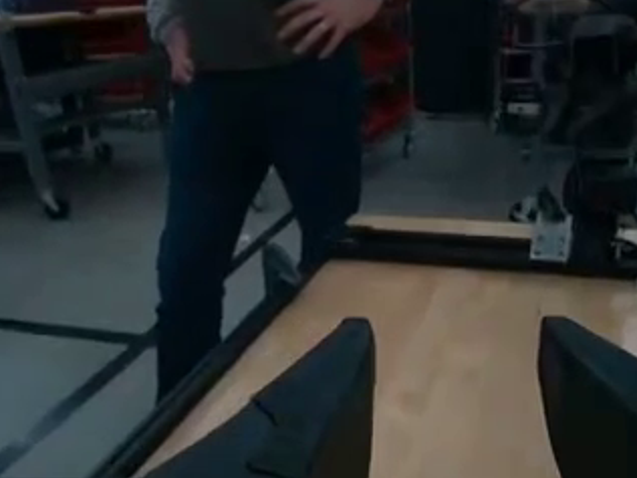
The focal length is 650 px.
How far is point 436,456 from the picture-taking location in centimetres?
54.2

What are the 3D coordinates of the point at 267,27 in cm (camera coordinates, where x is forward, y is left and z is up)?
(123.5, 9.1, 39.5)

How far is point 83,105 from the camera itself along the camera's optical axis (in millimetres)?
4167

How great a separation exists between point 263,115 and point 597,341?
1.245 metres

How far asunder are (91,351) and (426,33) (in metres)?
2.835

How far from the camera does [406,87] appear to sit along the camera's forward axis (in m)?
4.023

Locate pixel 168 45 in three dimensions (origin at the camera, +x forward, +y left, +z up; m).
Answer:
(1.381, 0.301, 0.396)

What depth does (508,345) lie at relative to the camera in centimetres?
68.9

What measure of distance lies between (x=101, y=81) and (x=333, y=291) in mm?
3440

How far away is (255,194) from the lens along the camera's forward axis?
1399 mm

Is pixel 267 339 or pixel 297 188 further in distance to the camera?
pixel 297 188

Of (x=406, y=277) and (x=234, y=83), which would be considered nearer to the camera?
(x=406, y=277)

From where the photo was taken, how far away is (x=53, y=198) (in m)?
3.589

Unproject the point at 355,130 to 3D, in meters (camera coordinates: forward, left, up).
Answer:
(1.353, -0.081, 0.225)

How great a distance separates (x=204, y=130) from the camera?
1.303 meters

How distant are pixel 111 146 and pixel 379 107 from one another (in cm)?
216.7

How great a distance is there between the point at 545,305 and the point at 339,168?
66.5cm

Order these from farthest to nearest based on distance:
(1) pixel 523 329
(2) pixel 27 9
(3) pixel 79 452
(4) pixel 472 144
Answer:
1. (4) pixel 472 144
2. (2) pixel 27 9
3. (3) pixel 79 452
4. (1) pixel 523 329

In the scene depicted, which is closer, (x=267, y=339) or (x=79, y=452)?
(x=267, y=339)

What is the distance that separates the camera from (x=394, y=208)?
3.340 m

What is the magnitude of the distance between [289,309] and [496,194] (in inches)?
111.40

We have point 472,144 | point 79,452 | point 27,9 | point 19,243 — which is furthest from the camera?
point 472,144

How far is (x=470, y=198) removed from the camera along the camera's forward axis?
3.396 meters
